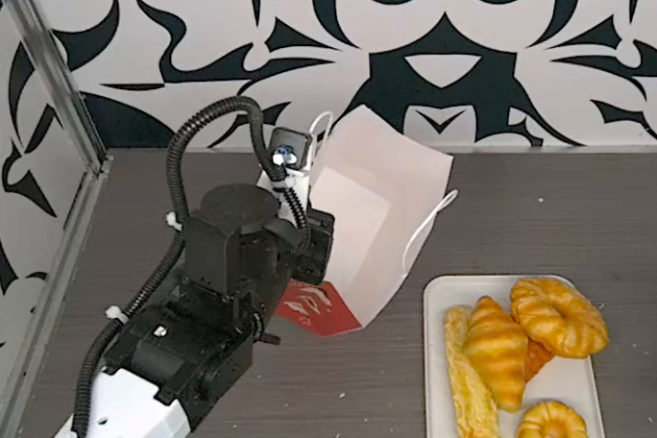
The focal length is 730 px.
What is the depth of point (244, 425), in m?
0.927
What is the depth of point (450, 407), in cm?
92.1
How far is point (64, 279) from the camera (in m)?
1.112
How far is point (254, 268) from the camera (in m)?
0.545
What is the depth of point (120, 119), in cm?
121.7
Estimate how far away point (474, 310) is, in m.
0.954
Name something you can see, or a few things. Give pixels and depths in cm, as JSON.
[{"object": "round fluted yellow bun", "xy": [551, 437], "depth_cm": 89.3}, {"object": "long yellow fake bread", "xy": [477, 427], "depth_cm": 88.8}, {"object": "aluminium cage frame", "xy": [18, 375], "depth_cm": 102.9}]
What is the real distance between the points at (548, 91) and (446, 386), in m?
0.522
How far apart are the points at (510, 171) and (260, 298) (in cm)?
72.5
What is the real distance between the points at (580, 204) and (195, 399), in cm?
83.3
